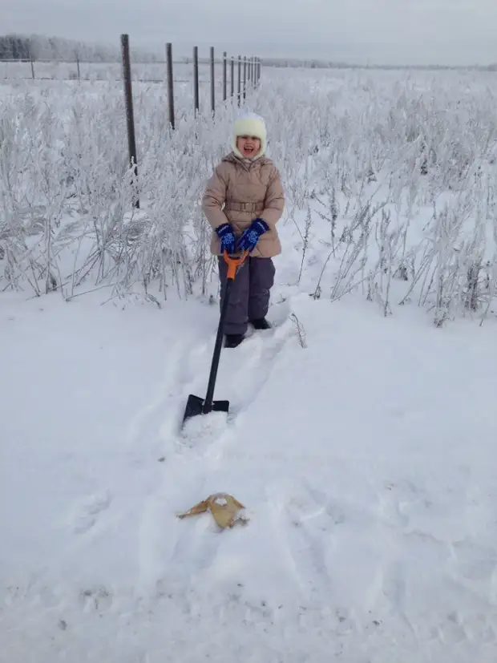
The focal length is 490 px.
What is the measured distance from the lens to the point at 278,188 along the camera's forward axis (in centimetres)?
251

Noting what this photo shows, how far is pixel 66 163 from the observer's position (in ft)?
15.6

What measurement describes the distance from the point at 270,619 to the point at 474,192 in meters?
3.52

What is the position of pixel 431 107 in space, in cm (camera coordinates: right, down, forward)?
(267, -326, 718)

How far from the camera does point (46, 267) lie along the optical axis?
312 cm

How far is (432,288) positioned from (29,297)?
2586mm

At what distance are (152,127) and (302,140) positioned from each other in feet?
6.61

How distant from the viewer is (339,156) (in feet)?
17.8

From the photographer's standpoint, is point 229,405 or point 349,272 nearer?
point 229,405

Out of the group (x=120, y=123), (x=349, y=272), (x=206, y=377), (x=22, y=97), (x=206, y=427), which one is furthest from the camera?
(x=22, y=97)

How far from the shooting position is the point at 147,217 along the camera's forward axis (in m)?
3.27

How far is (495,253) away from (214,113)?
5.25 m

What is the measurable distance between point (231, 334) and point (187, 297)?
572mm

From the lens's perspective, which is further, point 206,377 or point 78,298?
point 78,298

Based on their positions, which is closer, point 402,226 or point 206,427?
point 206,427

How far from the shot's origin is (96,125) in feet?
16.7

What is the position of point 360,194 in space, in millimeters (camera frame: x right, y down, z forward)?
(866, -1061, 3811)

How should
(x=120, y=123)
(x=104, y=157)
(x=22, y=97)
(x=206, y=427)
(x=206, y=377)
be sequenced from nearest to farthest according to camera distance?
(x=206, y=427), (x=206, y=377), (x=104, y=157), (x=120, y=123), (x=22, y=97)

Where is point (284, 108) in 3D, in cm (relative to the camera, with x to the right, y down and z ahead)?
(60, -364, 805)

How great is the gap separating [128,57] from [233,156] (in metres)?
2.55

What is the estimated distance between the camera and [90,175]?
11.9 ft

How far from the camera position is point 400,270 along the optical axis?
3.48 m

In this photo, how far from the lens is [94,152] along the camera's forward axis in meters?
3.78
